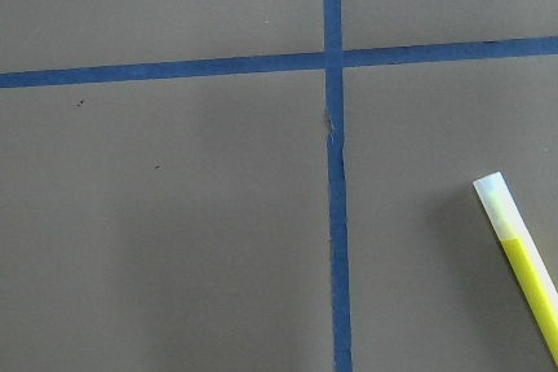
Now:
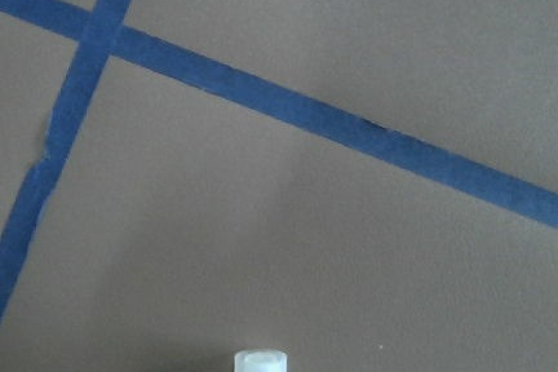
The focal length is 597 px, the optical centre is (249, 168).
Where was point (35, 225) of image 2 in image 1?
[343, 164]
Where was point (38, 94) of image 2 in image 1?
[316, 101]
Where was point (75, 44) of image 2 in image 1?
[323, 70]
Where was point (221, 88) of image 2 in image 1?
[404, 58]
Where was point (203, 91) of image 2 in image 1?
[396, 64]
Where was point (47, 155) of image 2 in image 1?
[333, 128]
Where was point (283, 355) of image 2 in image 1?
[497, 173]
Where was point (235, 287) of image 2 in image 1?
[456, 151]
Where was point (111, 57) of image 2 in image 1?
[344, 68]
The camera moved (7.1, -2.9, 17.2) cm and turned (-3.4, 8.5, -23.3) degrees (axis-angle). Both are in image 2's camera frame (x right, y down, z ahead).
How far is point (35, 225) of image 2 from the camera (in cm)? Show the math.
Match in image 1: (343, 164)
Lens distortion: small
Corrected for the turn = (343, 164) rotated by (3.4, -8.5, 23.3) degrees = (257, 149)
Parallax in x = 257 - 35 = 222 px
Pixels from centre = 257 - 249 = 8 px
Depth = (focal length * move right - pixels from centre * move ahead) / parallax = (597 * 7.1 - 8 * 17.2) / 222 = (4238.7 - 137.6) / 222 = 4101.1 / 222 = 18.5 cm
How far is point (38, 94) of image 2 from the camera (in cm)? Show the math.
Match in image 1: (316, 101)
Lens distortion: small
Corrected for the turn = (316, 101) rotated by (3.4, -8.5, 23.3) degrees = (258, 81)
Parallax in x = 258 - 38 = 220 px
Pixels from centre = 258 - 249 = 9 px
Depth = (focal length * move right - pixels from centre * move ahead) / parallax = (597 * 7.1 - 9 * 17.2) / 220 = (4238.7 - 154.8) / 220 = 4083.9 / 220 = 18.6 cm
